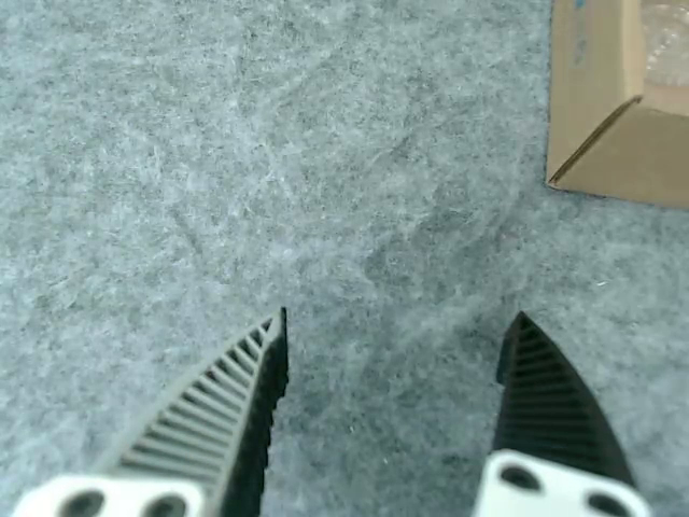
The surface at (521, 361) sits 11.5cm from the camera.
Comparing the surface at (94, 157) with the surface at (250, 469), the object at greater depth is the surface at (94, 157).
Between the surface at (560, 61) and the surface at (140, 394), the object deeper in the scene is the surface at (560, 61).
The distance between the camera and the surface at (531, 228) comes out to 16.6cm.
The straight-line distance between the surface at (521, 361) and the surface at (94, 157) is 16.0cm.
